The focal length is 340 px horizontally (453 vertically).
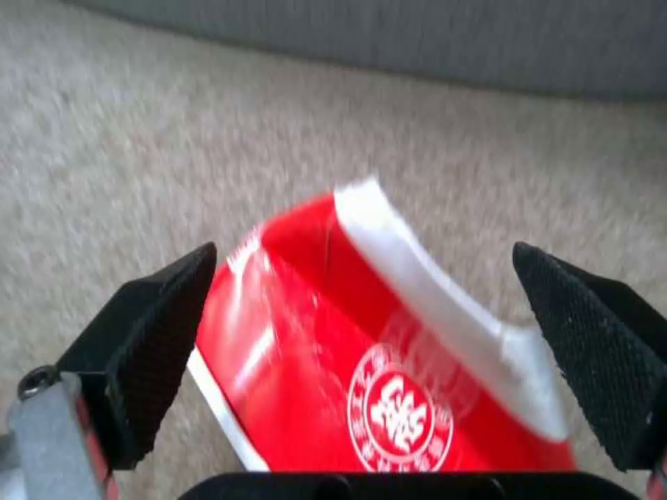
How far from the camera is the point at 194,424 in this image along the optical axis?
149mm

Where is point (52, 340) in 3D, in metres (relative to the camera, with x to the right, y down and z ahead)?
(-0.130, 0.032, 0.154)

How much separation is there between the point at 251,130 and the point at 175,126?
0.049 m

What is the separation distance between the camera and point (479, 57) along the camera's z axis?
0.200 m

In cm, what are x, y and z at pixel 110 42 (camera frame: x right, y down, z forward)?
(-16.2, -11.3, 24.3)

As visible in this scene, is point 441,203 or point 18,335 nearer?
point 18,335

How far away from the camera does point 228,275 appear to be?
15.7 cm

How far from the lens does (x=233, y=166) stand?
206mm

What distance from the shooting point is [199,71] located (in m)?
0.237

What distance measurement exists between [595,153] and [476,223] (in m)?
0.089

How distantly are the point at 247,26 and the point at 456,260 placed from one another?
183 mm

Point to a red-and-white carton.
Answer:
(389,362)

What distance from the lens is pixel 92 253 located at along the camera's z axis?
0.176 meters

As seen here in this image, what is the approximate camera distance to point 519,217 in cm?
19.9

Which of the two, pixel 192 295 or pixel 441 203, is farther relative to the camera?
pixel 441 203

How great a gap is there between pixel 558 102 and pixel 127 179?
275 mm

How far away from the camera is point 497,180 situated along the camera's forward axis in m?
0.208
